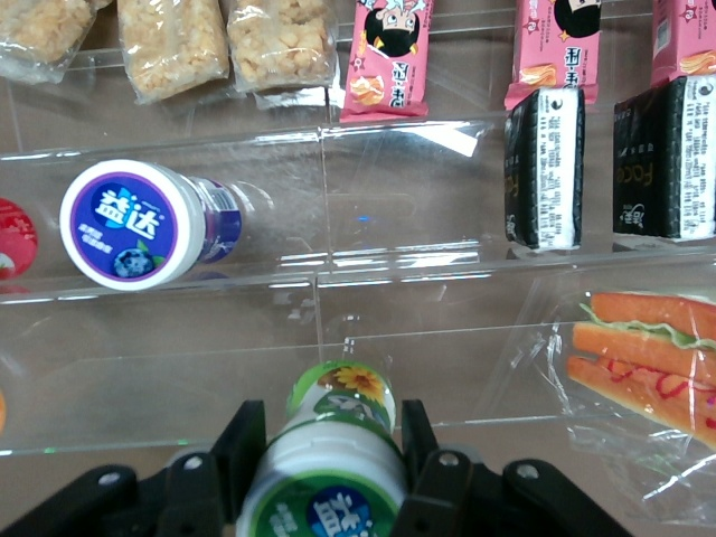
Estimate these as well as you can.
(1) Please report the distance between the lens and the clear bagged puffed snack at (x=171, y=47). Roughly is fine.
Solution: 288mm
